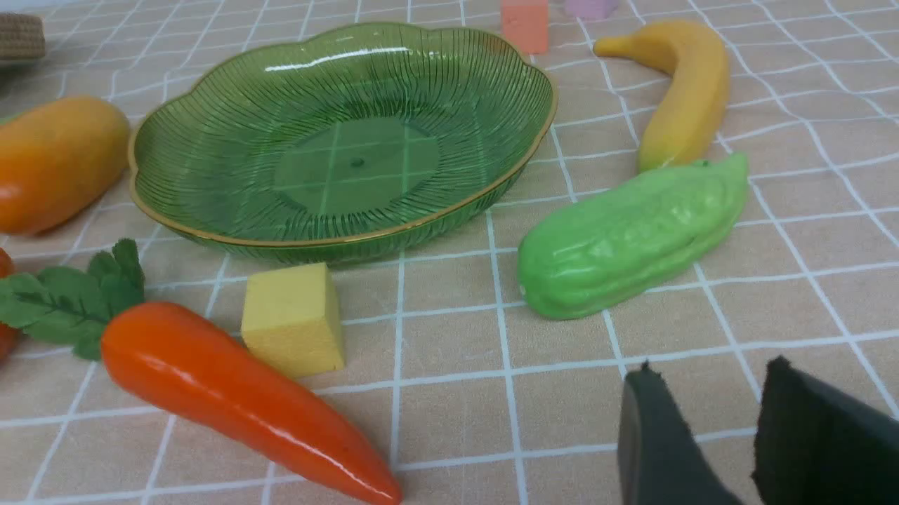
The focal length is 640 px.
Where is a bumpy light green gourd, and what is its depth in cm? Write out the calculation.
Pixel: (616, 243)
Opposite edges: (617, 187), (659, 283)
Apparent size = sqrt((659 - 617)^2 + (283 - 187)^2) = 105 px
Physical size ≈ 4.7 cm
Distance = focal length * physical size / apparent size = 640 * 4.7 / 105 = 28.6 cm
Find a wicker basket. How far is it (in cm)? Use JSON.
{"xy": [23, 46], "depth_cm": 51.5}
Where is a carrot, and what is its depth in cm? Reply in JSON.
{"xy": [176, 362], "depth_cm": 24.9}
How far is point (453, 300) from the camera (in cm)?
30.9
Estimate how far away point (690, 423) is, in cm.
24.6
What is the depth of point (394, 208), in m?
0.37
